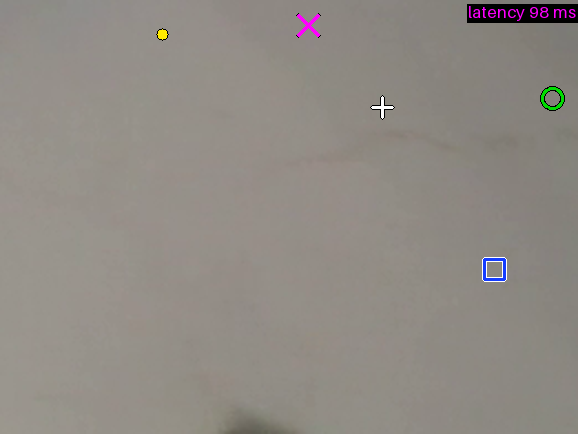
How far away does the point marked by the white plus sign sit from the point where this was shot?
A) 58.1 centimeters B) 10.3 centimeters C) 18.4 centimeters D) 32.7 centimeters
D)

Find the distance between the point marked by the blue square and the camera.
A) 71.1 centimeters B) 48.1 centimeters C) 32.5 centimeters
C)

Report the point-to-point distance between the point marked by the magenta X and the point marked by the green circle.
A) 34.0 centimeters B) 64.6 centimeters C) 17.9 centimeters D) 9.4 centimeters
D)

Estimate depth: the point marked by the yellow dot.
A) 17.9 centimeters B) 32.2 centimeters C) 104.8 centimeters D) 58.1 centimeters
B)

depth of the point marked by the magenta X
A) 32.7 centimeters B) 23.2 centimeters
A)

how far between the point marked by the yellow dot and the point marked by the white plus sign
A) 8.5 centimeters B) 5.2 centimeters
A)

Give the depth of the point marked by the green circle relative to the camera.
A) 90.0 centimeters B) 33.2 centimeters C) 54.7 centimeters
B)

